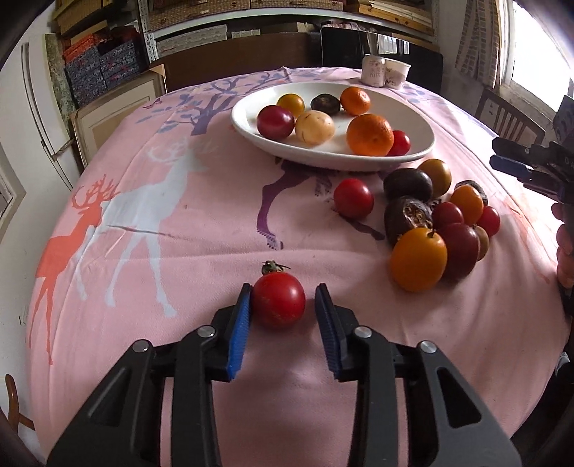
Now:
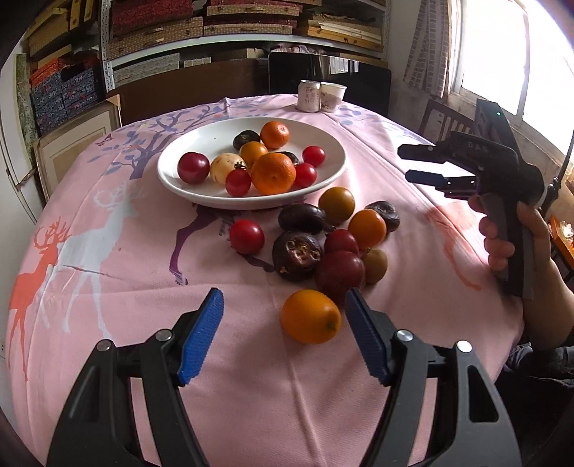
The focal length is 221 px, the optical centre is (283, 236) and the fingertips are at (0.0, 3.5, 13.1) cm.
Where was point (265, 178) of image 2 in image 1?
[365, 138]
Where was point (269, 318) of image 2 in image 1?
[385, 291]
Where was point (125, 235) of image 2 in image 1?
[191, 191]
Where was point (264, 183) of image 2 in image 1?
[364, 144]
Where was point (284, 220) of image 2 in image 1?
[395, 184]
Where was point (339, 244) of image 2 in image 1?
[449, 216]
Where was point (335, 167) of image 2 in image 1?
[428, 139]
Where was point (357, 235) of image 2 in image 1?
[462, 209]
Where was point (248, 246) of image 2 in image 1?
[358, 207]
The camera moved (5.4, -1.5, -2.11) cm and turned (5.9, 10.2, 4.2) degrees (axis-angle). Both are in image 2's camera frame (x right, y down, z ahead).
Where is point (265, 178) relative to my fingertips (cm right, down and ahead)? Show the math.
In image 1: (365, 138)
Lens distortion: too large to triangulate
Depth by eye ≈ 21.7 cm
Right of the camera ≈ -1.9 cm
Down from the camera ≈ -5.8 cm
From the fingertips = (right, down, depth) − fingertips = (-1.9, -5.8, 21.7) − (0.0, 3.5, 13.1) = (-1.9, -9.3, 8.6) cm
Would closing now pinch that exact spot? no
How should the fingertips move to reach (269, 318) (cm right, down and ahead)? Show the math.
In image 1: (385, 291)
Lens distortion: too large to triangulate
Depth by eye ≈ 15.2 cm
Right of the camera ≈ -1.0 cm
Down from the camera ≈ 5.9 cm
From the fingertips = (right, down, depth) − fingertips = (-1.0, 5.9, 15.2) − (0.0, 3.5, 13.1) = (-1.0, 2.4, 2.1) cm
Would closing now pinch that exact spot? no
